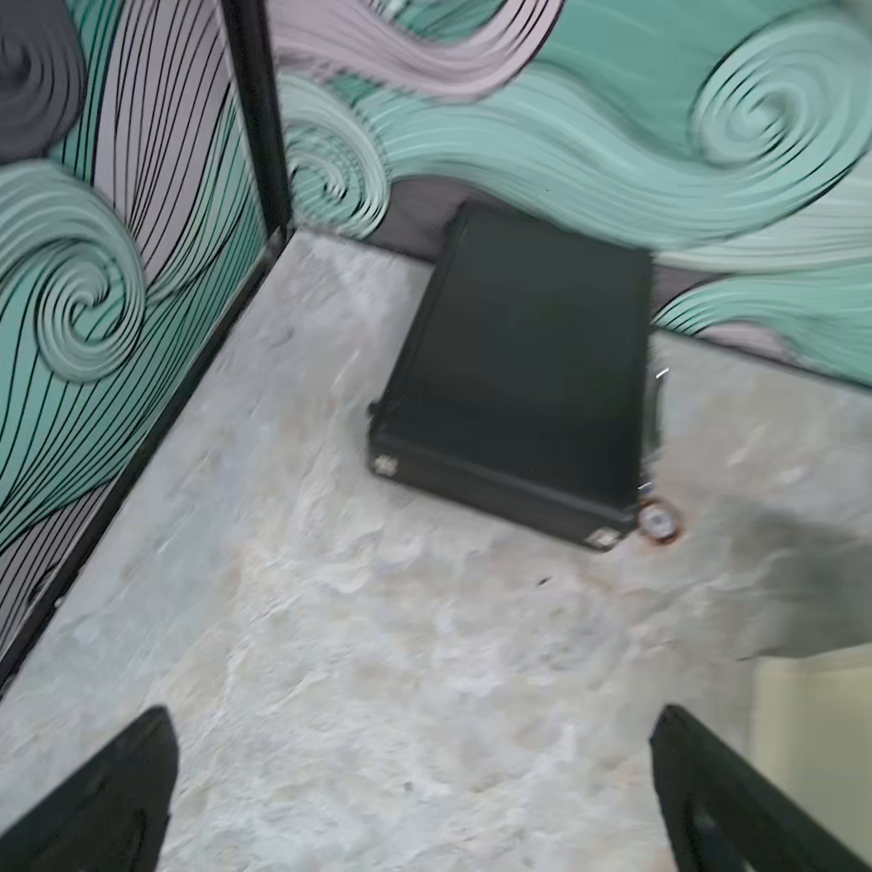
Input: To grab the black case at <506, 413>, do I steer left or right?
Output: right
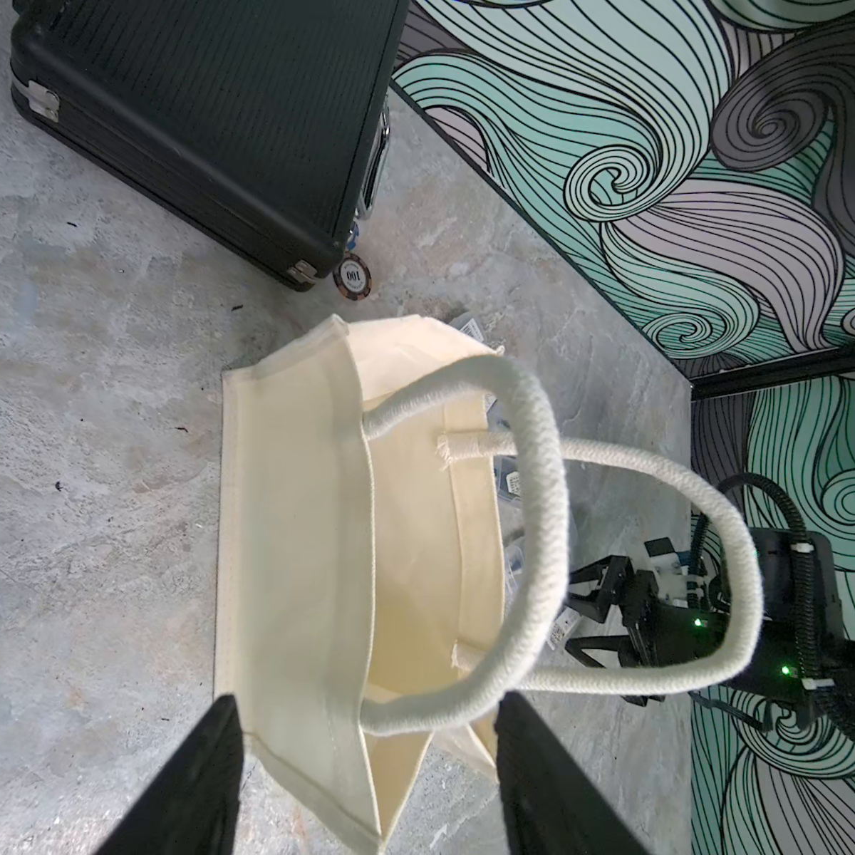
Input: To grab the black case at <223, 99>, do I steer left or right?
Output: left
